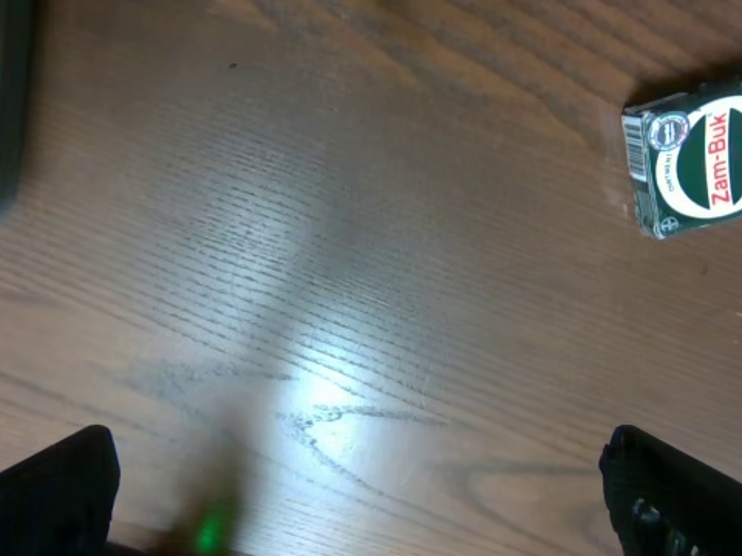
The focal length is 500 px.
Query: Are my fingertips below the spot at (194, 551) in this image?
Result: No.
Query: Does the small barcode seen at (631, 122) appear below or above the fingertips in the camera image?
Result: Above.
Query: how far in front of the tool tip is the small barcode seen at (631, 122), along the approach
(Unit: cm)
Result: 17.4 cm.
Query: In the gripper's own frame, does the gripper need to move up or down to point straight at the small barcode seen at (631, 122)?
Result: Up.
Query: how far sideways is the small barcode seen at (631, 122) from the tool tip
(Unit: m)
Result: Right 0.131 m.
